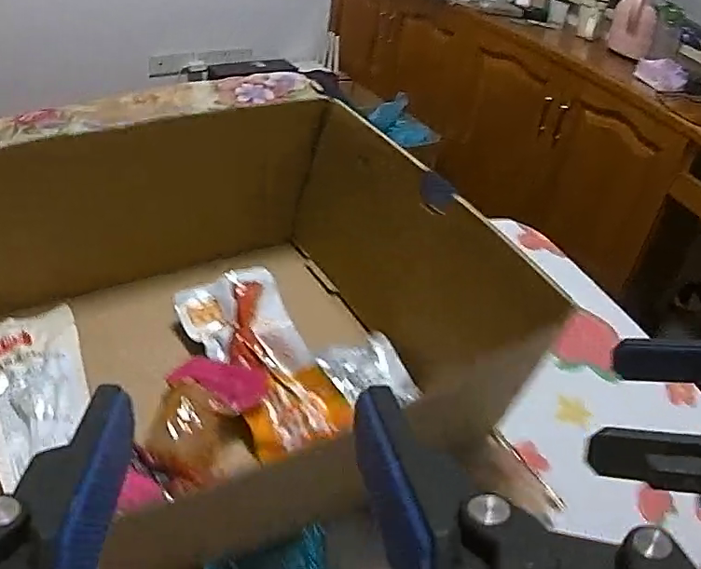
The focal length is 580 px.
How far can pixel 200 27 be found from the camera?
1982 mm

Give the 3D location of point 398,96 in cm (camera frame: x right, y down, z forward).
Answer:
(19.0, -67.9, 201.4)

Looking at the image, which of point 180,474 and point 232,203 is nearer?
point 180,474

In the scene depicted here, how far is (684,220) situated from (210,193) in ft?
4.790

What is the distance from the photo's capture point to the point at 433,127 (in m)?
1.933

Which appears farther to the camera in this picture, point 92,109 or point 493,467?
point 92,109

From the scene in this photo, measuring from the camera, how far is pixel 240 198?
41.4 centimetres

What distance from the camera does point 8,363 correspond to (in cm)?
31.1

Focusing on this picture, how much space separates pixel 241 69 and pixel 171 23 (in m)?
0.336

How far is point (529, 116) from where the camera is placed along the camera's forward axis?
1.558 m

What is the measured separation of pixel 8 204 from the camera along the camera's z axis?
0.308m

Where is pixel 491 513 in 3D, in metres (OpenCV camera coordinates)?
(0.022, 0.035, 0.081)

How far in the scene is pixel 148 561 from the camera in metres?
0.197

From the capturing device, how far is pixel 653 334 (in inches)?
60.94

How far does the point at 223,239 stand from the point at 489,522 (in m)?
0.374

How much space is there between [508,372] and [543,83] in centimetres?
142.9

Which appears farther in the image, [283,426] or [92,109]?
[92,109]
